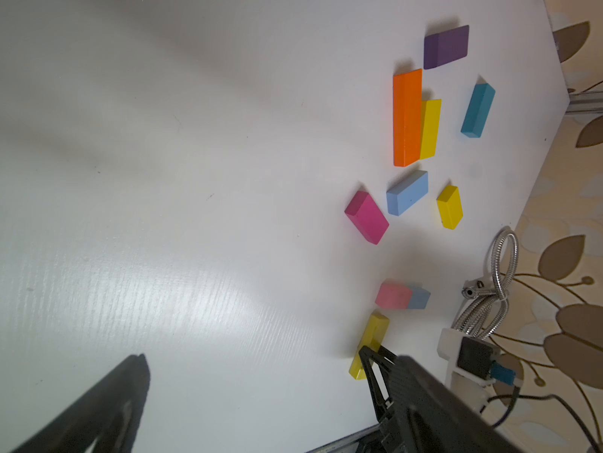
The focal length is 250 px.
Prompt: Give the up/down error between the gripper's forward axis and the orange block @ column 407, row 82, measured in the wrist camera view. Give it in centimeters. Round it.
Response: The up/down offset of the orange block @ column 407, row 82 from the tool axis, in the gripper's frame, is 9 cm up.

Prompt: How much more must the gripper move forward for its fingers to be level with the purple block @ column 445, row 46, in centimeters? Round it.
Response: To be level with the purple block @ column 445, row 46, the gripper must still advance 26 cm.

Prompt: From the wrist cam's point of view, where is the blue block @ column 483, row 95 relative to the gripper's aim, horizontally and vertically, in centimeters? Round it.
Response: Relative to where the gripper currently aims, the blue block @ column 483, row 95 lies 28 cm right and 8 cm up.

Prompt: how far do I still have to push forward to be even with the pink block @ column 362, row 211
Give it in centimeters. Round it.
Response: Only counting the approach direction, the pink block @ column 362, row 211 is forward of the fingertip plane by 18 cm.

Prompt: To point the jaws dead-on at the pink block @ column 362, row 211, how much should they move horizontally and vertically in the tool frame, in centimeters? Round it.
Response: To center the pink block @ column 362, row 211 on the tool axis, the gripper moves 10 cm right and 2 cm down.

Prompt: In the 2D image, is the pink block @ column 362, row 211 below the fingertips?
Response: No.

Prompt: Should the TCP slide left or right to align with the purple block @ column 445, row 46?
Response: In this image, the purple block @ column 445, row 46 sits on the gripper's right.

